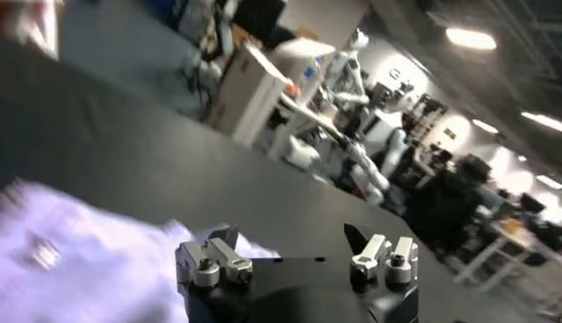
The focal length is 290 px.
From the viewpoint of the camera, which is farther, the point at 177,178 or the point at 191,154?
the point at 191,154

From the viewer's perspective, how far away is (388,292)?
0.493 feet

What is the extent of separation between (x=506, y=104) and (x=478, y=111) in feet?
1.53

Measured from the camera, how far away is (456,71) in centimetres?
591.5

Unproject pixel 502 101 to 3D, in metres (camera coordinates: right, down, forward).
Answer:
(4.332, -1.195, 5.591)

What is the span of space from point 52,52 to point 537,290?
5111 millimetres

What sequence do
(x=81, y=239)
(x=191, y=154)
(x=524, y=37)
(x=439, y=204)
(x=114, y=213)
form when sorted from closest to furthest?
(x=81, y=239), (x=114, y=213), (x=191, y=154), (x=439, y=204), (x=524, y=37)

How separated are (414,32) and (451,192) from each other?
476.6 centimetres

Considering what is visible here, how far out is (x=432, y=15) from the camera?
566.8 centimetres

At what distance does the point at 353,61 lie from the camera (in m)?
2.80

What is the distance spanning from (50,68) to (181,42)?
5184 mm

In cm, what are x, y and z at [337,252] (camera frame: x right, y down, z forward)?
(9.6, 15.3, 49.1)

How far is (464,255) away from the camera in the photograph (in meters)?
3.30

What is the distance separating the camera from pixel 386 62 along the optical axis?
262.51 inches

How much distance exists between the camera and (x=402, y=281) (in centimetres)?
16.0

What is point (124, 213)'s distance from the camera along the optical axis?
300 mm

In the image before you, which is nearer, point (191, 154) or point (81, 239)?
point (81, 239)

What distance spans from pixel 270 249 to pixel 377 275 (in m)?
0.24

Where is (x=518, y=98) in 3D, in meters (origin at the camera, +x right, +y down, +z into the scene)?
(4.488, -1.205, 5.406)

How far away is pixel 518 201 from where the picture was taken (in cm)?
329.6

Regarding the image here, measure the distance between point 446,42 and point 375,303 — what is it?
7047 millimetres

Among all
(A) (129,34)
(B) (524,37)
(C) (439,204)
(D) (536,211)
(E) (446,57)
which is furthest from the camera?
(E) (446,57)

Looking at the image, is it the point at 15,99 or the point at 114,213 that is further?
the point at 15,99
